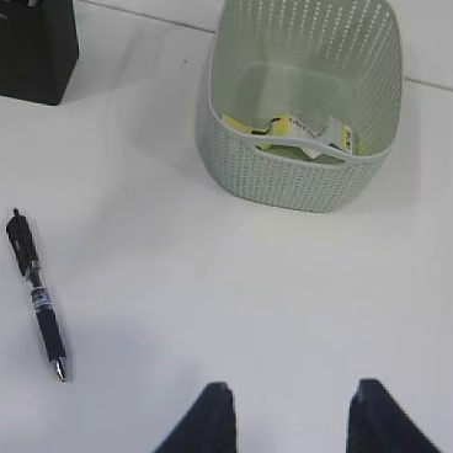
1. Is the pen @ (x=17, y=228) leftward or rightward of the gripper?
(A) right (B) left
B
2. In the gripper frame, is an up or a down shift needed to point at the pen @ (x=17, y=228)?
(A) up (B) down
B
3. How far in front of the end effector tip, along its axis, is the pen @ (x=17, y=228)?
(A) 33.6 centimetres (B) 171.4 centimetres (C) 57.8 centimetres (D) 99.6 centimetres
A
